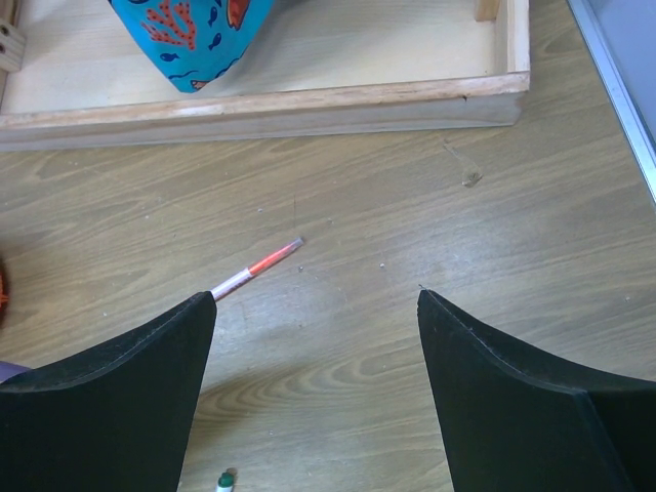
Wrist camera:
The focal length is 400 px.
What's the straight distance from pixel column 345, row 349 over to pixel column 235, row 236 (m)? 0.144 m
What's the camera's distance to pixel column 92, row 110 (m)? 0.369 m
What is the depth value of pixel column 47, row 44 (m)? 0.462 m
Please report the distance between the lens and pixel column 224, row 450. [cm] 34.4 cm
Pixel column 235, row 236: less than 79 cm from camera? Yep
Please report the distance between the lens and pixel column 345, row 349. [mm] 334 mm
